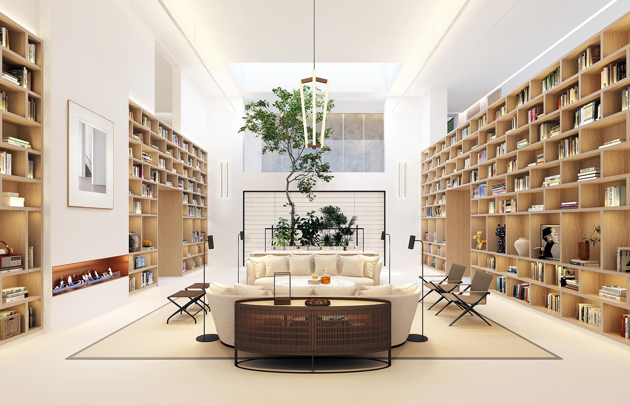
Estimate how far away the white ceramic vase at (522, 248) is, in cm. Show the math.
Edges: (521, 237), (521, 256)
Physical span ≈ 33.7 cm
Apparent span = 256 - 237 = 19 px
Focal length ≈ 420 px
Depth = focal length · physical span / apparent span = 420 · 33.7 / 19 = 744.9 cm
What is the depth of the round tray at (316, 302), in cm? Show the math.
Edges: (304, 302), (330, 302)
Physical span ≈ 26.5 cm
Apparent span = 330 - 304 = 26 px
Depth = focal length · physical span / apparent span = 420 · 26.5 / 26 = 428.1 cm
